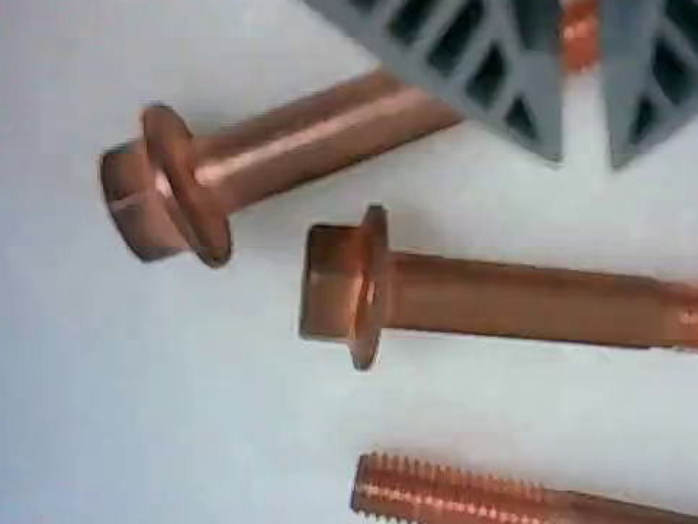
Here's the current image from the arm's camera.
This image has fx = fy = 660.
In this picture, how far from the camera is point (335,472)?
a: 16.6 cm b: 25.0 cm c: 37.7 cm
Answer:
a: 16.6 cm
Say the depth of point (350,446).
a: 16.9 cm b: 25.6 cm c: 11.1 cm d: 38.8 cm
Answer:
a: 16.9 cm
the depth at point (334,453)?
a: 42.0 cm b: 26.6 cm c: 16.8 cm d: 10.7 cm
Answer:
c: 16.8 cm
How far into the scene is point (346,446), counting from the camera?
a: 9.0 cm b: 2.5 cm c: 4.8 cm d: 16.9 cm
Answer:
d: 16.9 cm
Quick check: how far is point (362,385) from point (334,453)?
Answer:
1.9 cm
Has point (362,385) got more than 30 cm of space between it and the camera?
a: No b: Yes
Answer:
a: No
